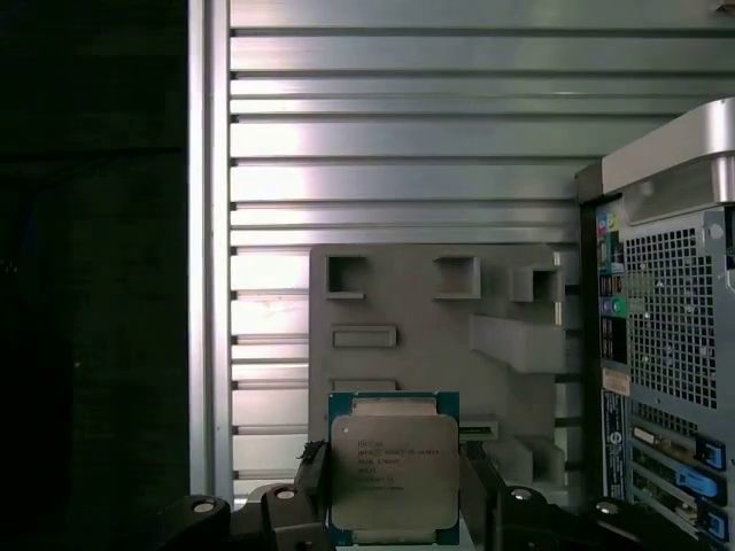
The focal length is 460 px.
Q1. The spot at (213, 216) is how far from the camera?
A1. The depth is 41.1 cm.

Q2. Let me know whether the cpu seen at (394, 460) is farther from the camera than 10 cm.
A2. Yes.

Q3. Find the distance between the spot at (569, 280) and the camera.
A3. I'd say 41.3 cm.

